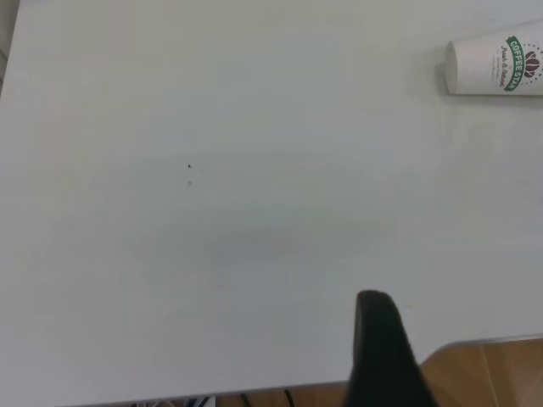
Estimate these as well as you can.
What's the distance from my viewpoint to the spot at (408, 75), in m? 0.602 m
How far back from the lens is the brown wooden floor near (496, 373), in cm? 122.3 cm
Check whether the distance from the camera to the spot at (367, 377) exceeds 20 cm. nope
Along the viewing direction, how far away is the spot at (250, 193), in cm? 53.5 cm
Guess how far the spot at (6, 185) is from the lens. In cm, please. 54.2 cm
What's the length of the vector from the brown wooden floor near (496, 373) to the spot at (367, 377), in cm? 128.7 cm
